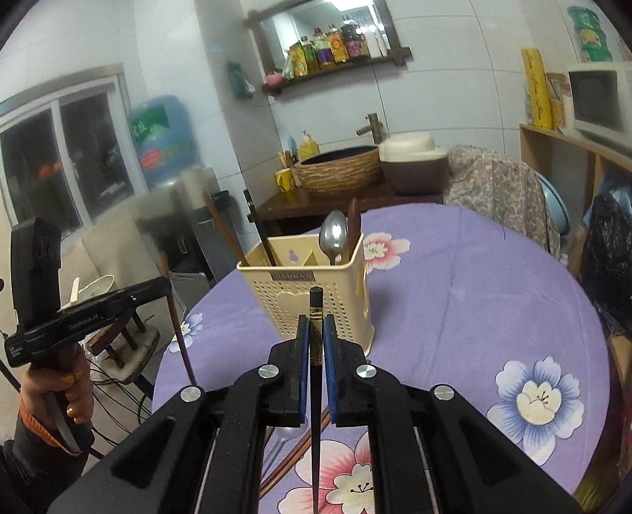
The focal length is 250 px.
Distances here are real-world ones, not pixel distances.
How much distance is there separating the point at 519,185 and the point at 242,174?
1084 millimetres

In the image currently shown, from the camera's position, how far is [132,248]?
0.98m

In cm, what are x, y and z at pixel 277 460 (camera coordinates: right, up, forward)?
(-4.3, -22.5, 20.9)

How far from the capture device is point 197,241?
39.38 inches

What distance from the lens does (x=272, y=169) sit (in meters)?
1.23

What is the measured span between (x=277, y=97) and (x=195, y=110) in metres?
0.46

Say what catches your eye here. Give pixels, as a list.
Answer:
- black chopstick (316, 404)

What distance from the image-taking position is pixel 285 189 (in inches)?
48.88

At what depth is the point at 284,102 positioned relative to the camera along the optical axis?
1164 millimetres

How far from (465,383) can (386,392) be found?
0.25 meters

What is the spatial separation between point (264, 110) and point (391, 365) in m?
1.31

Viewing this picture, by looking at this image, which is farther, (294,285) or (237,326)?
(237,326)

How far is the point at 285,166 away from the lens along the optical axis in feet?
4.26

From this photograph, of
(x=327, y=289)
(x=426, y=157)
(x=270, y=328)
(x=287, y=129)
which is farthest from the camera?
(x=287, y=129)

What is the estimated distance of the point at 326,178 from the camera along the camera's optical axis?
34.88 inches

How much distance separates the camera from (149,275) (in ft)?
3.50

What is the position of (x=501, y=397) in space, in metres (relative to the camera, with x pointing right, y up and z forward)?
(0.210, -0.158, 0.193)

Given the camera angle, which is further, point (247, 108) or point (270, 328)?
point (247, 108)
